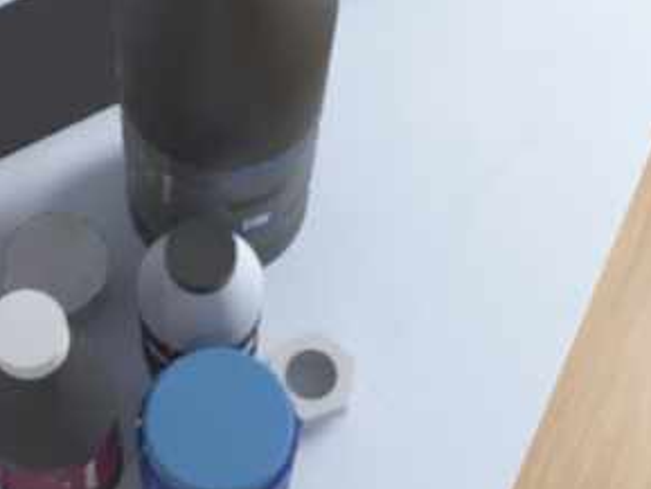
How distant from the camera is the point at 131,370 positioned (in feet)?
3.526

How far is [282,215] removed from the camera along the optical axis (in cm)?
103.2

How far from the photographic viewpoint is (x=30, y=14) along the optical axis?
1.118m

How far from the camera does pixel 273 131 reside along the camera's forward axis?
2.994 feet

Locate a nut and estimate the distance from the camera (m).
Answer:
[332,361], 1.064 m

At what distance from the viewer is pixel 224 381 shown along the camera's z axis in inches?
37.22

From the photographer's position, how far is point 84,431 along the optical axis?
0.915 metres
